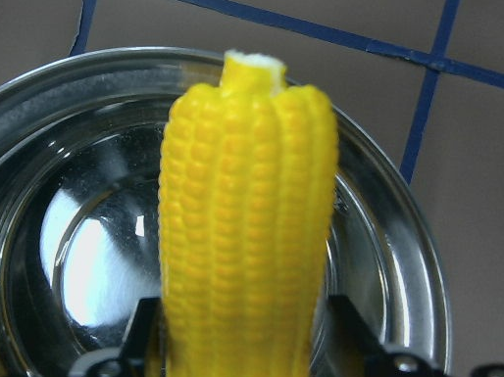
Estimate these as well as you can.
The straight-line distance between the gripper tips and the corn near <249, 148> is 0.07 m.
